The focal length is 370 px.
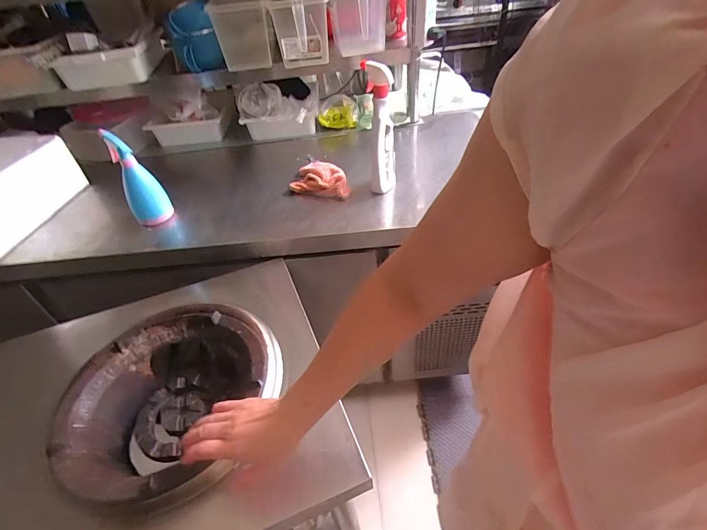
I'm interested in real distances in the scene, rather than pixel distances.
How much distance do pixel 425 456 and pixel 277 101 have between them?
45.50 inches

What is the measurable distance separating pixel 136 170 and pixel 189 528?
2.203 feet

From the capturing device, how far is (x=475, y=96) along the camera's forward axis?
1323mm

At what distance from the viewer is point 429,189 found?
2.817 ft

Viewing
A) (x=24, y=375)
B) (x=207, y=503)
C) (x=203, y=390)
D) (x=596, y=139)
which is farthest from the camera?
(x=24, y=375)

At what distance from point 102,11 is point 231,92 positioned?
1.205ft

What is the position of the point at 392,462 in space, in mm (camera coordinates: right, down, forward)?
(118, 607, 1142)

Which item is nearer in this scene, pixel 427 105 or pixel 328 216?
pixel 328 216

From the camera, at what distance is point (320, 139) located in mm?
1125

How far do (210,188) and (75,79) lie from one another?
0.418 metres

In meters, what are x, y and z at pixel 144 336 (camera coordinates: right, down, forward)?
(-0.360, 0.124, 0.641)

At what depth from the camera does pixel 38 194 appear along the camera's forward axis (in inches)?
34.53

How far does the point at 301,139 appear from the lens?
1.126 metres

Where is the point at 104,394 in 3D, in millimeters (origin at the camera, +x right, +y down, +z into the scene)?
(-388, 202, 580)

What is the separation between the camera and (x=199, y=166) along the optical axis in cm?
101.9

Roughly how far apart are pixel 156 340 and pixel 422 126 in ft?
2.959

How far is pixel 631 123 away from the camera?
4.78 inches

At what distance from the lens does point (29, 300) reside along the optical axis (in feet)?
2.749

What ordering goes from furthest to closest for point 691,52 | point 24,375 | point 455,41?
1. point 455,41
2. point 24,375
3. point 691,52

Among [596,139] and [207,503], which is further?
[207,503]

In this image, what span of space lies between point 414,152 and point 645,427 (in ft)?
3.068

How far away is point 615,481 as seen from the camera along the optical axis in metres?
0.168

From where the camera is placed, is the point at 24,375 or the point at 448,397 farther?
the point at 448,397
